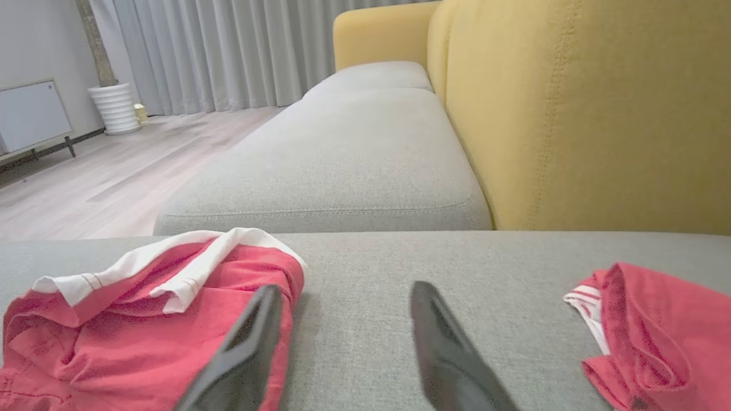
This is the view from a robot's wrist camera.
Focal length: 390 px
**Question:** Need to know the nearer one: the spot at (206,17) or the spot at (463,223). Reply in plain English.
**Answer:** The spot at (463,223), by the look of it.

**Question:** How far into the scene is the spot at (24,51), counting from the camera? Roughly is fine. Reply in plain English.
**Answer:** 259 centimeters.

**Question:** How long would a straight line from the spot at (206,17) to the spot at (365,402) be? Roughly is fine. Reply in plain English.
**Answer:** Just about 403 centimeters.

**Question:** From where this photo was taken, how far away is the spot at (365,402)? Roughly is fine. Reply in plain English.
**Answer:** About 20 centimeters from the camera.

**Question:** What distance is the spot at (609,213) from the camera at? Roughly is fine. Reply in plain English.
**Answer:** Roughly 50 centimeters.

